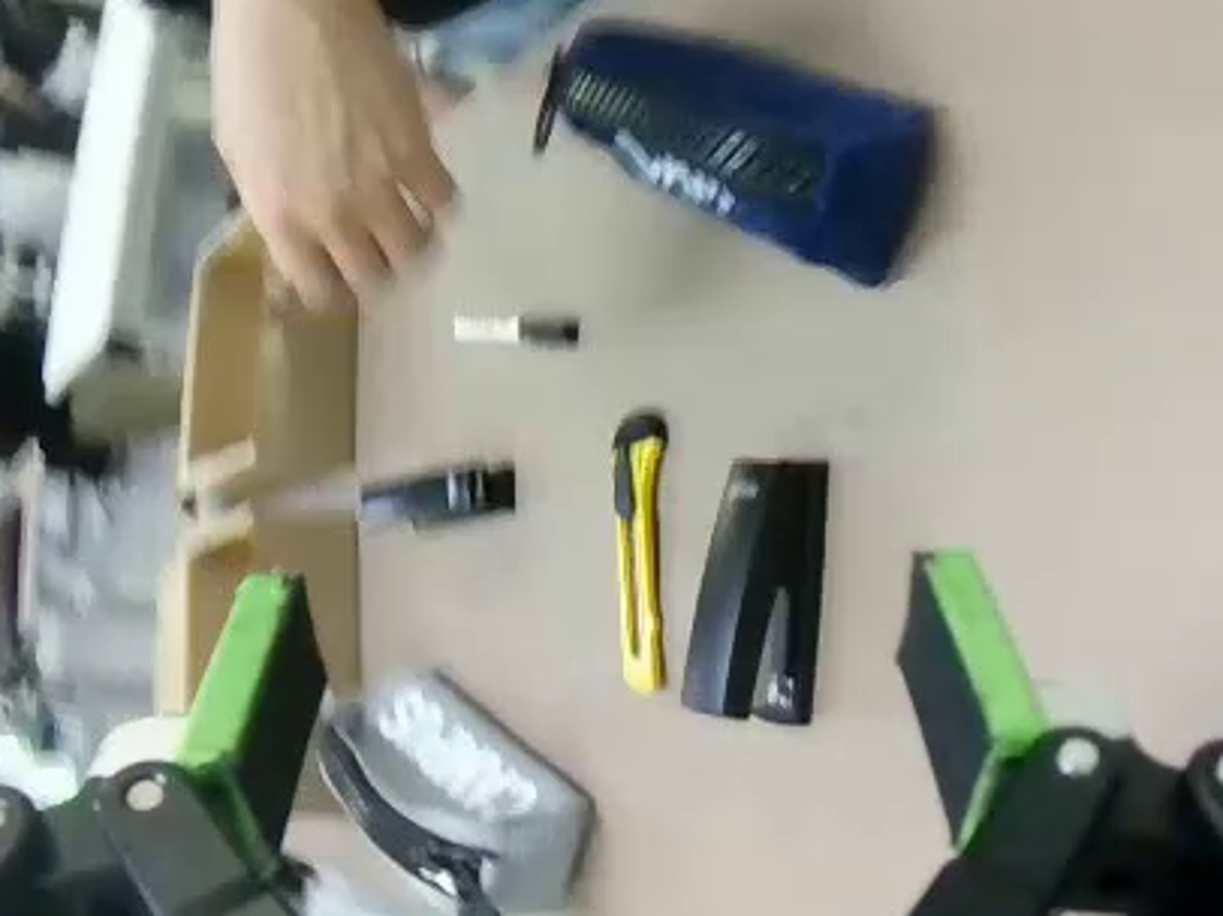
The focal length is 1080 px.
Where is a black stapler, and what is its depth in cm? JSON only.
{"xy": [760, 604], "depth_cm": 44.3}
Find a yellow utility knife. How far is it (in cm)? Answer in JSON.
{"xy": [646, 432], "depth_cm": 56.1}
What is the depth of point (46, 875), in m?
0.09
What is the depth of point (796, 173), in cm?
41.0
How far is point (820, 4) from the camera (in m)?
0.51
